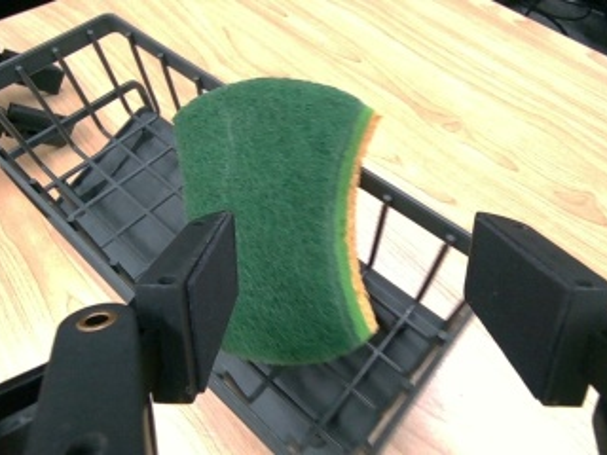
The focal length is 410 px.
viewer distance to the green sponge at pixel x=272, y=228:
14.1 centimetres.
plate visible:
No.
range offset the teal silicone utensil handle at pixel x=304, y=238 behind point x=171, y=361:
Teal silicone utensil handle not found.
